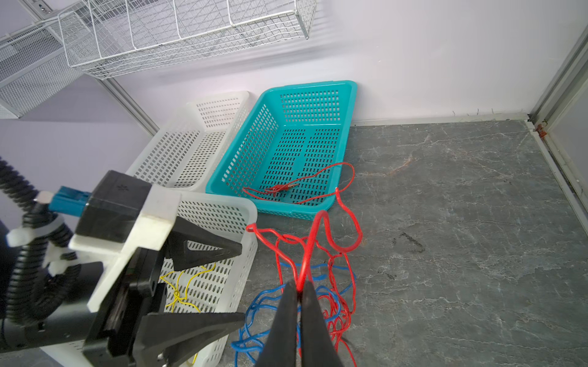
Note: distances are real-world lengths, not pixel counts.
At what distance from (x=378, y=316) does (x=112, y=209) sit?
34.4 centimetres

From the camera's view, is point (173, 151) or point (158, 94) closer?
point (173, 151)

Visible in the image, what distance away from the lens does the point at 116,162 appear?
73.7 centimetres

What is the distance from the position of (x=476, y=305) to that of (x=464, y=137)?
0.32 m

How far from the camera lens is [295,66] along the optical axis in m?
0.53

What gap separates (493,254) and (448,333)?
5.31 inches

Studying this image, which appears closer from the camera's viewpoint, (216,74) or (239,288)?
(239,288)

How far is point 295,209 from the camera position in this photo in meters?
0.33

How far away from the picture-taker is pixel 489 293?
29.0cm

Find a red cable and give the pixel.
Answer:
[313,242]

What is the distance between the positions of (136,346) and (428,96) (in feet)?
2.06

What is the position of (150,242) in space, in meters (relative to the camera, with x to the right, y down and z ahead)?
(-0.096, 0.041, 0.135)

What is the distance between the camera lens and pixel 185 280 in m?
0.41

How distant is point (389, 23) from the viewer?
415 mm

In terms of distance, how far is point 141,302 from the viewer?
172mm

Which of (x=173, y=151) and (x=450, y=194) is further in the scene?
(x=173, y=151)

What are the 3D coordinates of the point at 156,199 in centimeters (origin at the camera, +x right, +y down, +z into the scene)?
(-9.3, 1.4, 13.6)

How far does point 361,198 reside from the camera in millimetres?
428

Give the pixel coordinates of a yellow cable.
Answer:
(177, 295)
